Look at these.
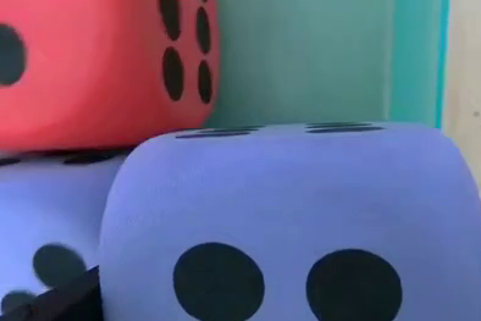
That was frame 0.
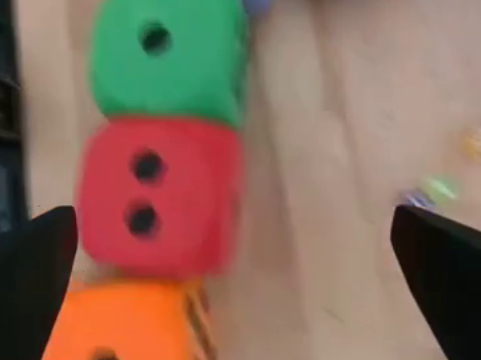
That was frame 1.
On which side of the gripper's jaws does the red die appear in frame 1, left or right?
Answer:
left
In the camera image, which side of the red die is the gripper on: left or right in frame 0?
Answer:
right
